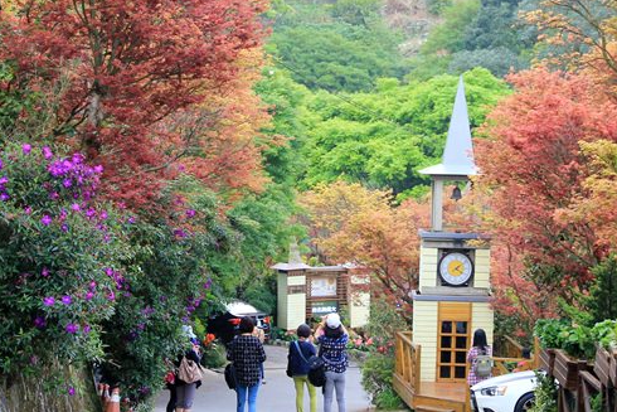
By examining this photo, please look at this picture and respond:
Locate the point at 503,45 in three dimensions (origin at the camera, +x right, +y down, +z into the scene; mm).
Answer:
(9857, -8096, 66269)

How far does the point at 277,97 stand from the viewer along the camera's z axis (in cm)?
3868

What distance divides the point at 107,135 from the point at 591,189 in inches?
298

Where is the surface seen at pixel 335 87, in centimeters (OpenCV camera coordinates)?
(139, -610, 6792)

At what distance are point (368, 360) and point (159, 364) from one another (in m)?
13.4

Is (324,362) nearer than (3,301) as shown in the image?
No

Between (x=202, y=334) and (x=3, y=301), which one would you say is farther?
(x=202, y=334)

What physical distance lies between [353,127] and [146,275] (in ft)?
139

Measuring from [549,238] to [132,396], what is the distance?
824 cm

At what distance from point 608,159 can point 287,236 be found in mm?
16275

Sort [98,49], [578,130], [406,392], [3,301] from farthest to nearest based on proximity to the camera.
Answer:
[406,392] > [578,130] > [98,49] > [3,301]

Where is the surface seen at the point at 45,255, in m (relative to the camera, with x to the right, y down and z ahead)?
(-2.28, 0.42, 11.66)

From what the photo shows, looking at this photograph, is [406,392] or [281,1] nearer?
[406,392]

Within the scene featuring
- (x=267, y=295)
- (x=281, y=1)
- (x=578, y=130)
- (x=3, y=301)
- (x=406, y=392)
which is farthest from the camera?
(x=281, y=1)

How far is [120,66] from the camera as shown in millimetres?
15696

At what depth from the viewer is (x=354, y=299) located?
50634 millimetres

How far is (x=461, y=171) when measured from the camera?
2964cm

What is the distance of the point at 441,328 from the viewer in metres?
28.2

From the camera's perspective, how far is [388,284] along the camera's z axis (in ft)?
109

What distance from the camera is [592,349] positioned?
1284 centimetres

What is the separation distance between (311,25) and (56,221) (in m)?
62.6

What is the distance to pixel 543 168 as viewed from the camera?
864 inches

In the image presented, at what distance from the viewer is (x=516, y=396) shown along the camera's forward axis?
2024 cm
